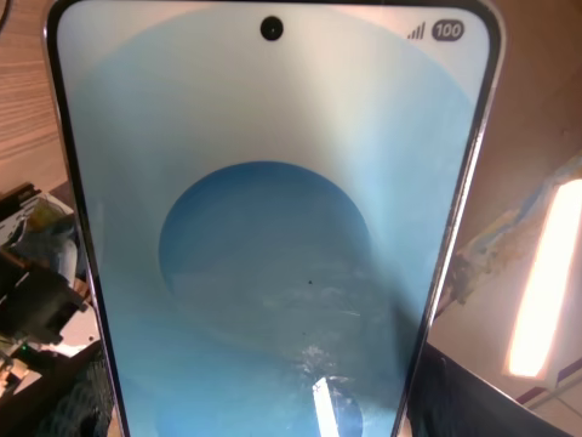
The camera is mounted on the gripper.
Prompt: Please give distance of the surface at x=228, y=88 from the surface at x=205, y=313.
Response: Looks like 0.046 metres.

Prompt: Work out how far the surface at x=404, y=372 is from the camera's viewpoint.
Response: 0.091 metres from the camera.

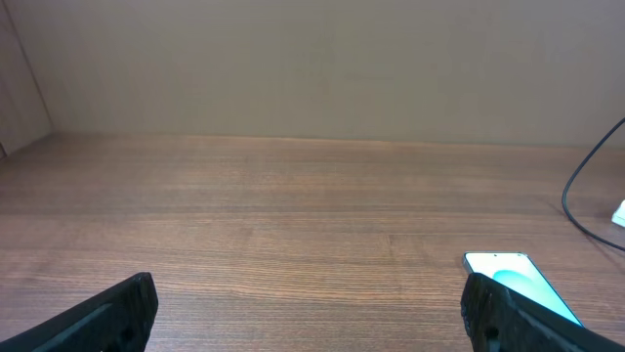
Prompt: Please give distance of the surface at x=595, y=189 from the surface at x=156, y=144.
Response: Looks like 0.752 metres.

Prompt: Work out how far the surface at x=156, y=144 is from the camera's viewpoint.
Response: 0.605 metres from the camera.

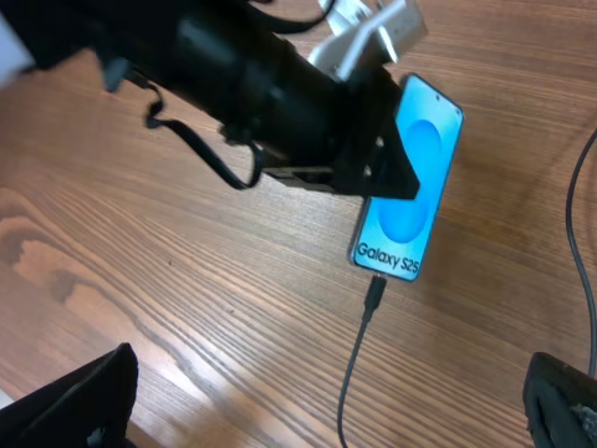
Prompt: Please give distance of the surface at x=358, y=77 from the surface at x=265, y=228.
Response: Looks like 0.241 metres.

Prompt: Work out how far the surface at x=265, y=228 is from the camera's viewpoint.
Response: 0.439 metres from the camera.

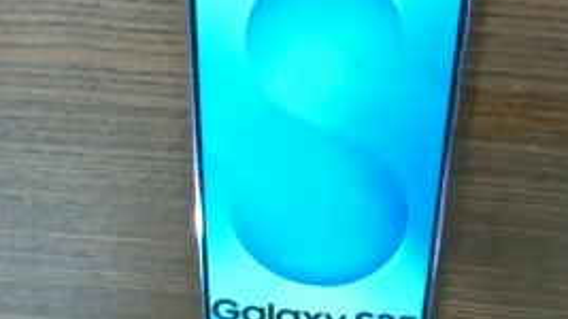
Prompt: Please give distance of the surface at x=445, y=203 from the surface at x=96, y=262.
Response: Looks like 0.113 metres.

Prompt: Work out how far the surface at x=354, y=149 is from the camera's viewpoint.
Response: 0.189 metres from the camera.

